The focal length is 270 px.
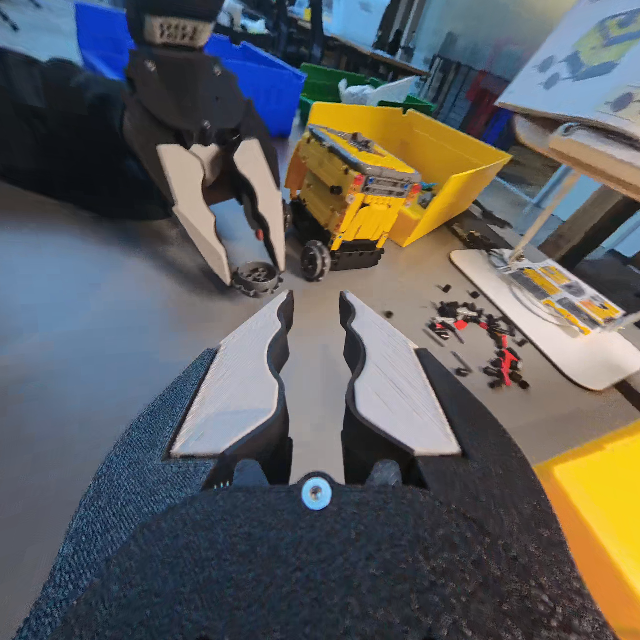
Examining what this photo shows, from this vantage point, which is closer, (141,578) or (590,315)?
(141,578)

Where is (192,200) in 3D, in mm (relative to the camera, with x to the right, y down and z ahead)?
(-89, -84, 187)

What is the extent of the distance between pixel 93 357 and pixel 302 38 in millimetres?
4866

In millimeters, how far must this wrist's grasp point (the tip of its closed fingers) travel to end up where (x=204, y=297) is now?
123

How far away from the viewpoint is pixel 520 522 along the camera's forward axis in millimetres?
51

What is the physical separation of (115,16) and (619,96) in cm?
67.1

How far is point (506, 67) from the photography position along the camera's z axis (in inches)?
141.70

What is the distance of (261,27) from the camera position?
67.70 inches

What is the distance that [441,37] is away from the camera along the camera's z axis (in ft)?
13.84

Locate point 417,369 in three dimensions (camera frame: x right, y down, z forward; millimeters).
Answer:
(31, 16, 86)

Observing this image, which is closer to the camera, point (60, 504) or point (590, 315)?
point (60, 504)

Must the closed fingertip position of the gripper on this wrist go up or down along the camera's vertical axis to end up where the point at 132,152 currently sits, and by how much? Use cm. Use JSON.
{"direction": "up", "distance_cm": 14.5}

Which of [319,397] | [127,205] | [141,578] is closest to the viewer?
[141,578]

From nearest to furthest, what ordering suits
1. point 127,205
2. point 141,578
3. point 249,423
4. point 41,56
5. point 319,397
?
point 141,578
point 249,423
point 319,397
point 127,205
point 41,56

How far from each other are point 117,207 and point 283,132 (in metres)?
0.39

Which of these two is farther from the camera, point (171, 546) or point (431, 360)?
point (431, 360)

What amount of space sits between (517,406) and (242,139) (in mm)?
318

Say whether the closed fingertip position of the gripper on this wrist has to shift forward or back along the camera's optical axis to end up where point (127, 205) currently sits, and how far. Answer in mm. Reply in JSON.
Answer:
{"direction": "forward", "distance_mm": 117}

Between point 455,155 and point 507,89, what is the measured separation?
0.21 m

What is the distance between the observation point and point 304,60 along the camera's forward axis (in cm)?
343.1

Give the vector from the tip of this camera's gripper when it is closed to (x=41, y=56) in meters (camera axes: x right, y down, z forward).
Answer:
(-2.411, -2.272, 2.174)

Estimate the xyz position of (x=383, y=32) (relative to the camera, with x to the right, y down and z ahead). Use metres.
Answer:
(1.085, -4.881, 4.564)

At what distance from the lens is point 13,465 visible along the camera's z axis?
130mm

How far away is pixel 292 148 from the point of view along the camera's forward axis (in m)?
0.51

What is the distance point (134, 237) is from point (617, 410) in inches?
19.51

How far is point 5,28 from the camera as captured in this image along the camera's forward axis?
2586mm

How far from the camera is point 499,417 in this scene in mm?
223
